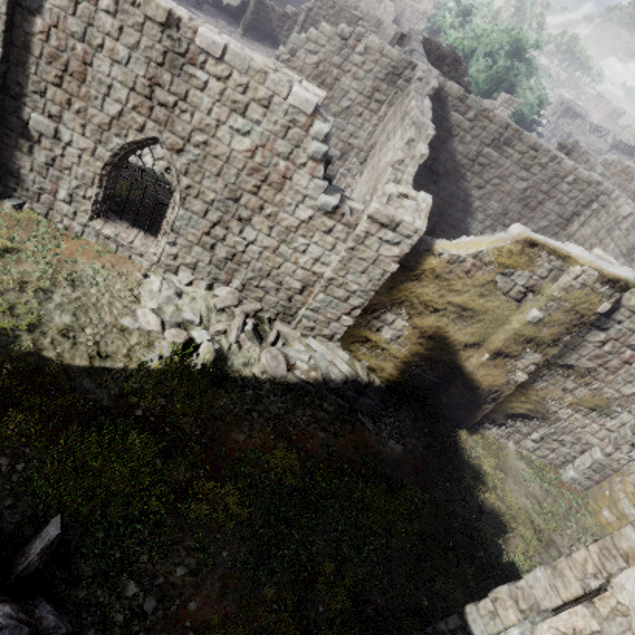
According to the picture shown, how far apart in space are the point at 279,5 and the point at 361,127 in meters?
43.3

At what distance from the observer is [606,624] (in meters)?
3.94

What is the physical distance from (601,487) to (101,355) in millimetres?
14628

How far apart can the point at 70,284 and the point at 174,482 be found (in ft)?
18.3

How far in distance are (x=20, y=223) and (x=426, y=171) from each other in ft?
49.7

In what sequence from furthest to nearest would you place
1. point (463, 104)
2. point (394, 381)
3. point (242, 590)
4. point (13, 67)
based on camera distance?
point (463, 104) > point (394, 381) > point (13, 67) > point (242, 590)

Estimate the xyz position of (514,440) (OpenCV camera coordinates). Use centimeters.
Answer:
(600, 365, 1570)

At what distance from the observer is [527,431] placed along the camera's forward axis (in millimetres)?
15380

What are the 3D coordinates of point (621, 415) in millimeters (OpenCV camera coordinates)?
(8531, 2675, 14449)

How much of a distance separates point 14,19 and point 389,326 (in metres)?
11.3

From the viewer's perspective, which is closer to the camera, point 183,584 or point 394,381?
point 183,584

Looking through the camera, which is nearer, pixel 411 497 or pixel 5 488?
pixel 5 488

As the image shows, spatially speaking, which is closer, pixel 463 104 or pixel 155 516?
pixel 155 516

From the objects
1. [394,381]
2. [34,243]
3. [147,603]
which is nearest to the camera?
[147,603]

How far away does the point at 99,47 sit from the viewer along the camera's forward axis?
392 inches

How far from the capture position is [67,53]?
10131mm

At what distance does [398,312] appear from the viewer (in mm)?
13113

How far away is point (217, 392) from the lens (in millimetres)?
11450

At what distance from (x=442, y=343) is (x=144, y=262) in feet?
27.5

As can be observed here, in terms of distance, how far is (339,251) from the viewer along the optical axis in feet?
40.2

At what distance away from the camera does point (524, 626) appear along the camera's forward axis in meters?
4.21

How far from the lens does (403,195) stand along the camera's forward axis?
38.6ft

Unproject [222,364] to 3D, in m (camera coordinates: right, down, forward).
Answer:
(-2.35, 1.10, 12.34)
